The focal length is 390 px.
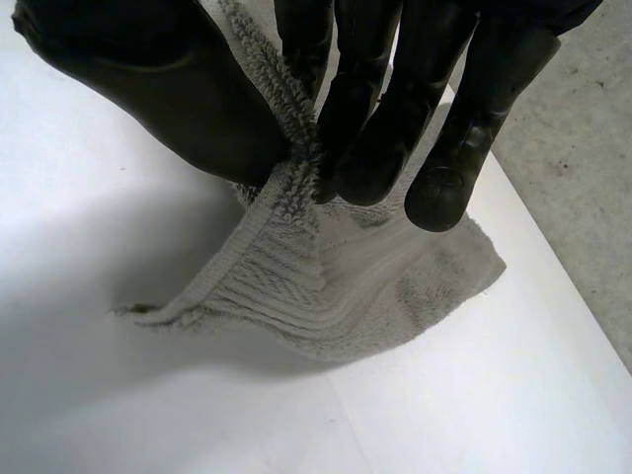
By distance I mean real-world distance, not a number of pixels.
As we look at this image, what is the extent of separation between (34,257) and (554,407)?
0.435 metres

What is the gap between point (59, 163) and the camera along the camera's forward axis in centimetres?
17.6

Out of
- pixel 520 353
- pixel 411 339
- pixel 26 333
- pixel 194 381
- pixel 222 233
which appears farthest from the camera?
pixel 520 353

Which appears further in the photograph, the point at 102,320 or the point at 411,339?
the point at 411,339

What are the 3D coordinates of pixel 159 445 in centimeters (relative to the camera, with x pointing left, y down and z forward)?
(5.9, 8.2, 14.9)

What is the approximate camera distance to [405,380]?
25.5 cm

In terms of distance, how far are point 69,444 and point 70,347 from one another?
0.034m

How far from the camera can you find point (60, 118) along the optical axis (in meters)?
0.187

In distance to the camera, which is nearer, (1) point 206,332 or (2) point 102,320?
(2) point 102,320

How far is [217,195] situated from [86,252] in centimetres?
7.8

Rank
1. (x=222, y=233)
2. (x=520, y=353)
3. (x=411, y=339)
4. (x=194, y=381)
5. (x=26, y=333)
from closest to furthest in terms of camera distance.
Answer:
(x=26, y=333), (x=194, y=381), (x=222, y=233), (x=411, y=339), (x=520, y=353)

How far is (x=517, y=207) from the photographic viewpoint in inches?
23.55

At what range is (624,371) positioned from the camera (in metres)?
0.563

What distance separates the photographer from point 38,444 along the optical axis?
0.128m

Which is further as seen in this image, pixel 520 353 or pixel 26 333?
pixel 520 353

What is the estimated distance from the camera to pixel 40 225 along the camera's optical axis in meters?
0.159

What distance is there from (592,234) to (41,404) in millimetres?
683

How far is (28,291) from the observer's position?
0.146 m

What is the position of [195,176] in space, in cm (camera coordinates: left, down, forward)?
(6.6, -3.2, 22.0)

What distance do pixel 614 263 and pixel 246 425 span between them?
2.026 feet

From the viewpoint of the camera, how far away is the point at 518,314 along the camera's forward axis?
1.347 ft

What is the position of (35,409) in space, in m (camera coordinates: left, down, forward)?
(0.095, 0.060, 0.132)

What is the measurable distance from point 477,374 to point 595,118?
0.461 metres
